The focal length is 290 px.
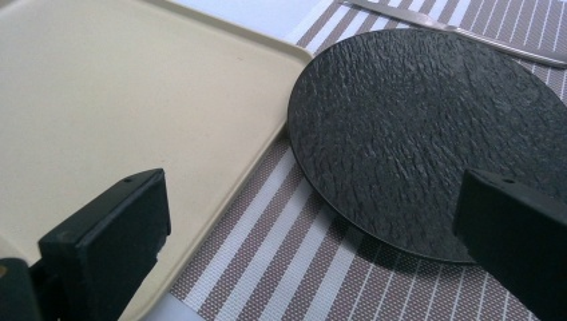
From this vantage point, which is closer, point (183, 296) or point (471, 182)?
point (471, 182)

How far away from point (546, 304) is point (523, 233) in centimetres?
1.5

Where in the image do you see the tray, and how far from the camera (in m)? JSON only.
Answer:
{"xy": [100, 100], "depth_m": 0.263}

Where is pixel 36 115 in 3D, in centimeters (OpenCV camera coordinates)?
(-21.8, -3.9, 25.5)

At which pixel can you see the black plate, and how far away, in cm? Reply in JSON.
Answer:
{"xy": [428, 134], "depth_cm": 22.2}

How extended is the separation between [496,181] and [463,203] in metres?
0.012

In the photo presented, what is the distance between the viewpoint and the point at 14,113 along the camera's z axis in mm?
256

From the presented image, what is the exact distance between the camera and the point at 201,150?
0.234 m

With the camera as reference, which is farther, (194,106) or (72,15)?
(72,15)

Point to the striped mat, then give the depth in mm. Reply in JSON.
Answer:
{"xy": [281, 261], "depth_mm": 188}

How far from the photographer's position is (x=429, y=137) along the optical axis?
22.1 centimetres

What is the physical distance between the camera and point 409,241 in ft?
0.565

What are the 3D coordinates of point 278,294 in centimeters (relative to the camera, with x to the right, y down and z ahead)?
(-0.3, 8.3, 17.8)

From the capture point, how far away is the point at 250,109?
25.4cm

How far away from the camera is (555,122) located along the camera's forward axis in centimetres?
21.8

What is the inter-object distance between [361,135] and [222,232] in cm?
12.4

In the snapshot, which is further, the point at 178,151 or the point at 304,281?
the point at 178,151

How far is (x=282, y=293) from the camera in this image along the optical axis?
0.584 ft

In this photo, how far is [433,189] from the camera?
0.199 m

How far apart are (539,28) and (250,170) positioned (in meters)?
0.335
